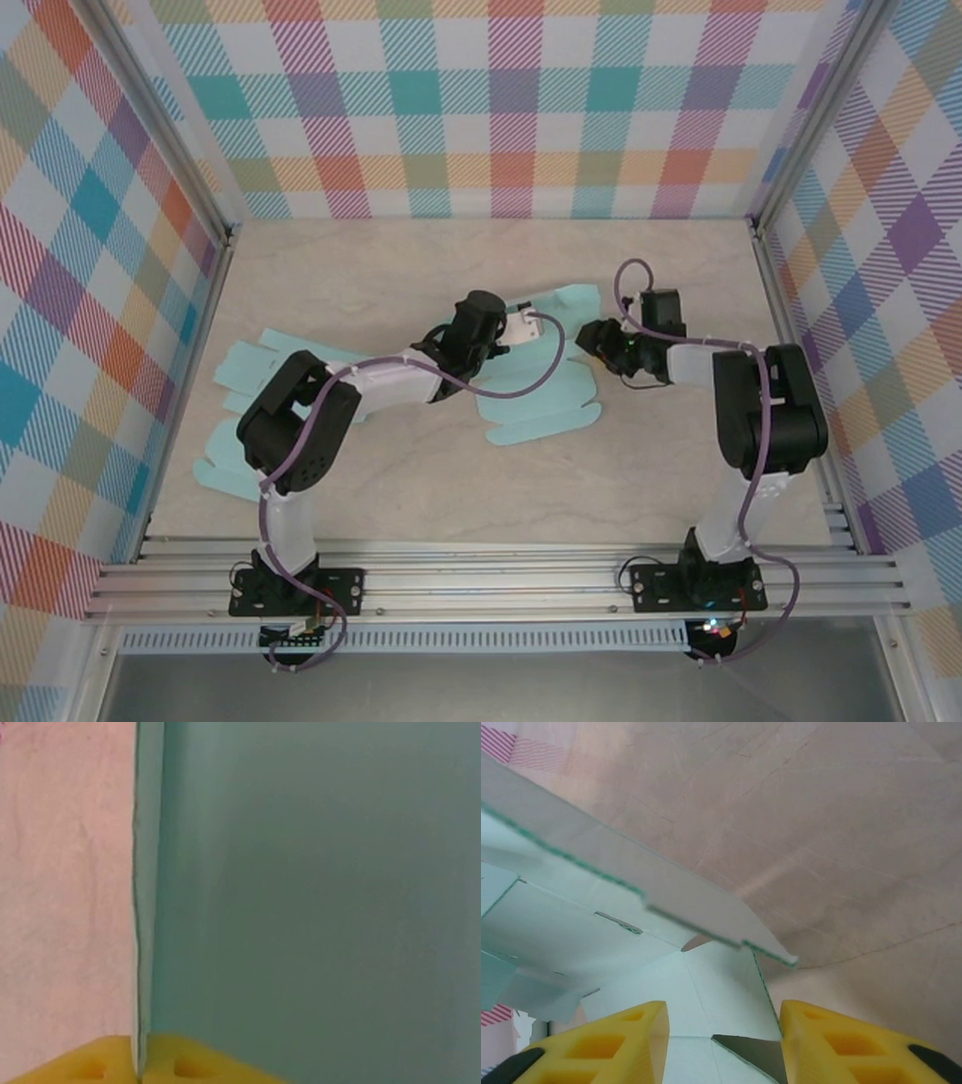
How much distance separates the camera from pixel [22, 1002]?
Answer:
It's 34.8 cm away.
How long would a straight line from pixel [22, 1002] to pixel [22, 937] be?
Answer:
Roughly 3.5 cm in a straight line.
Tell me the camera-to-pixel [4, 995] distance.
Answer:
36.5 cm, roughly.
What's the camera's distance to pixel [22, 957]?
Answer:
Approximately 34.9 cm.
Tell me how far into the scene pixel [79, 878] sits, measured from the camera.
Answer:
Pixel [79, 878] sits about 30.9 cm away.
